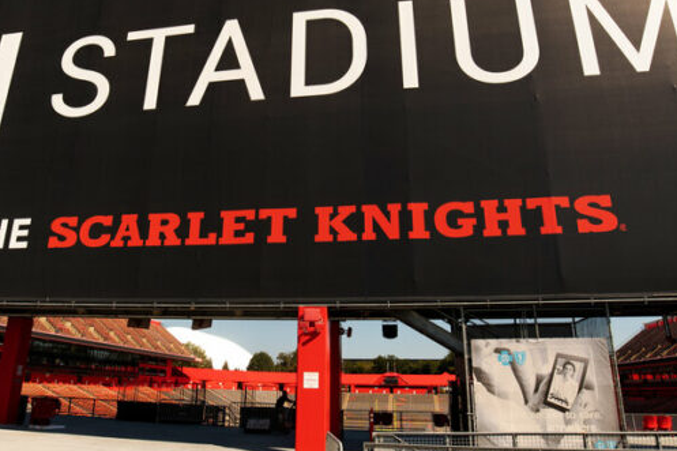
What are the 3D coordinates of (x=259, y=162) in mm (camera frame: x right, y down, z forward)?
(-2856, -2248, 19118)

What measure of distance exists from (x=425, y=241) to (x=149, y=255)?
30.9ft

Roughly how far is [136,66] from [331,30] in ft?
25.5

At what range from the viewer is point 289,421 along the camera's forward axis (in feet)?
87.1

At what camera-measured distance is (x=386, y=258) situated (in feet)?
58.5

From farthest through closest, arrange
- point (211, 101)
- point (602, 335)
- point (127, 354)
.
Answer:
point (127, 354) > point (211, 101) > point (602, 335)

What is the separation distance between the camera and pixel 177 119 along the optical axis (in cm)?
2000

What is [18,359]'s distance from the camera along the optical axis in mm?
22658

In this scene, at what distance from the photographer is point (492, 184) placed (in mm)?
17915

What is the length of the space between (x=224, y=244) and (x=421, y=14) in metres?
10.7

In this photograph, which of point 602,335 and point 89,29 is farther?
point 89,29

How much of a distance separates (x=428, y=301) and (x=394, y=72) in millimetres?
7844

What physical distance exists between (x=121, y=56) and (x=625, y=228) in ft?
61.7

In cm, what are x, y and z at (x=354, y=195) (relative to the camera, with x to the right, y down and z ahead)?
(43, -105, 1836)

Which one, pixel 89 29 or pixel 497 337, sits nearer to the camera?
pixel 497 337

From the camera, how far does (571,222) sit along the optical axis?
17323mm

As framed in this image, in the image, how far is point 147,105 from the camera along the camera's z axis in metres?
20.3

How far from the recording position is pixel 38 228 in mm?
19896

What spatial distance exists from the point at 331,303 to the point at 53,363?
30.7 meters

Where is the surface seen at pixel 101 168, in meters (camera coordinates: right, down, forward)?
(-8.97, -2.19, 20.03)

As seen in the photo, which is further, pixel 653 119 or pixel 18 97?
pixel 18 97

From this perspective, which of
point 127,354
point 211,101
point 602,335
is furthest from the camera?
point 127,354

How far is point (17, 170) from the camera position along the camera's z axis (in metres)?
20.6
